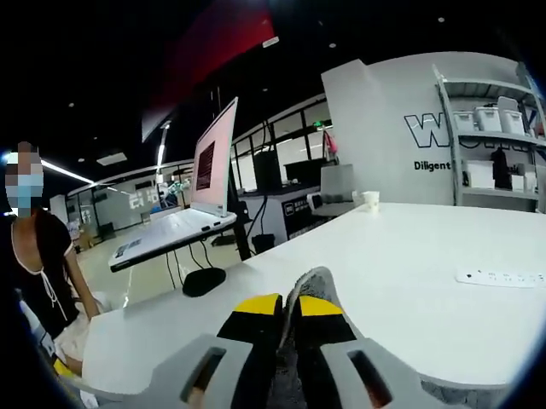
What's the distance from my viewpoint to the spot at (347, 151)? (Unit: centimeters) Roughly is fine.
236

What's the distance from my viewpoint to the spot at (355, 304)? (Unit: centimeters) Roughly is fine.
22

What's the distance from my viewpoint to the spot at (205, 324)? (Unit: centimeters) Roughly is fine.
22

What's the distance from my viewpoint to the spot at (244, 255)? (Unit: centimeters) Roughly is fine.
53

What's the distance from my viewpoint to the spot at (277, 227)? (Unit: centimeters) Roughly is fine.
218

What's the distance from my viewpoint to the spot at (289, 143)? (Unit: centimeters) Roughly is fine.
392

